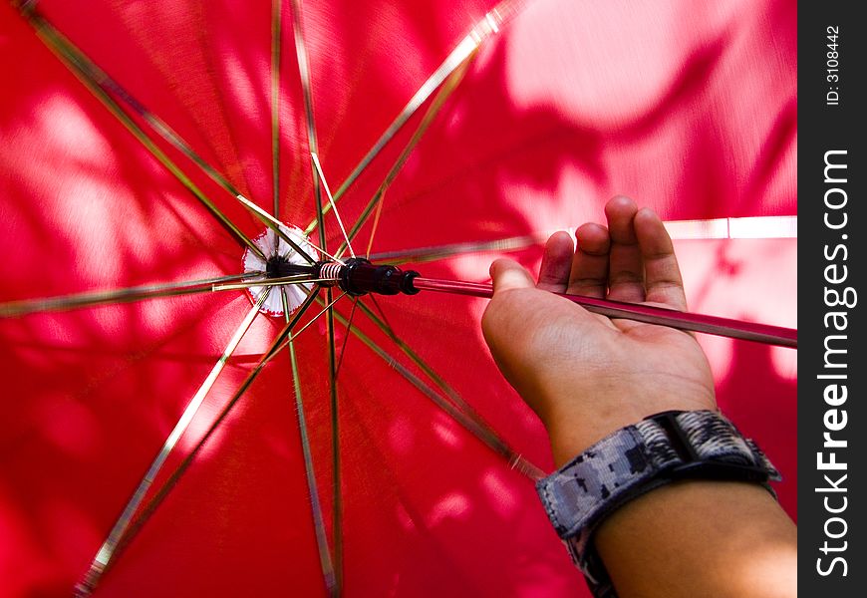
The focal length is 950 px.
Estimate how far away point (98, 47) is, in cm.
65.4
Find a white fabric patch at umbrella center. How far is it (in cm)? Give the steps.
Pixel: (289, 257)
Edges: (275, 316), (283, 225)
Size in pixels = sqrt((283 - 275)**2 + (316 - 225)**2) = 91 px
Actual size ~ 7.4 cm
Depth = focal length * actual size / size in pixels = 950 * 7.4 / 91 = 77.3 cm
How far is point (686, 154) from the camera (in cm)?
75.1
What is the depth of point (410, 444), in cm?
78.6
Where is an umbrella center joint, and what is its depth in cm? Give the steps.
Pixel: (367, 277)
Edges: (316, 272), (418, 289)
Size in pixels = sqrt((418 - 316)**2 + (289 - 272)**2) = 103 px
Actual size ~ 7.6 cm
Depth = focal length * actual size / size in pixels = 950 * 7.6 / 103 = 70.1 cm
